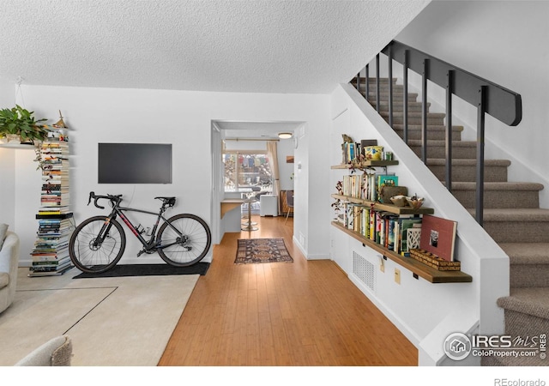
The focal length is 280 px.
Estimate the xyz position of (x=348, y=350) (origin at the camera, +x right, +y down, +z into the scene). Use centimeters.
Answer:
(52, 111, 200)

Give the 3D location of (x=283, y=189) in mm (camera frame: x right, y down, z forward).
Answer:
(303, -130, 9586)

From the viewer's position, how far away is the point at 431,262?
175 centimetres

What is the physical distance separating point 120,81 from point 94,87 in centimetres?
49

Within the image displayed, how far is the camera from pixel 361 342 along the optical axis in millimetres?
2104

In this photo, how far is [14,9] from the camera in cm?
212

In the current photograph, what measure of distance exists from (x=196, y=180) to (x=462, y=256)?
10.8ft

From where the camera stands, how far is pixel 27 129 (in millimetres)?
3270

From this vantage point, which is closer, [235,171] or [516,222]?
[516,222]

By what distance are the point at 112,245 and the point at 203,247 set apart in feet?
4.02

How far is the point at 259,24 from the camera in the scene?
2318mm

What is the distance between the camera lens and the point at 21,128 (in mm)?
3268

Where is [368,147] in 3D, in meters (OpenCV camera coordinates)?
(0.86, -0.42, 2.61)

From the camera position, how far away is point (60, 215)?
11.8 ft

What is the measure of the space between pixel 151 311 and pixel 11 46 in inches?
112

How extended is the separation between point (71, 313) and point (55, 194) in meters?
1.79

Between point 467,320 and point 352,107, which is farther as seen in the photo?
point 352,107

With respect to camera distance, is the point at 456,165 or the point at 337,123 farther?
the point at 337,123

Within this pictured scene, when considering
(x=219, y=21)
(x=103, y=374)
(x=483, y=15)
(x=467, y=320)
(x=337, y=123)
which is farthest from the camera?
(x=337, y=123)

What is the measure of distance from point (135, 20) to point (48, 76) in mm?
2083

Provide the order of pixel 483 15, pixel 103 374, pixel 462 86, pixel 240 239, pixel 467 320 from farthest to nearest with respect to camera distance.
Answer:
1. pixel 240 239
2. pixel 483 15
3. pixel 462 86
4. pixel 467 320
5. pixel 103 374

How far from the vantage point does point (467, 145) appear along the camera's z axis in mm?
2836

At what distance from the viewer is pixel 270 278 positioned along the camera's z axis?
11.4 feet
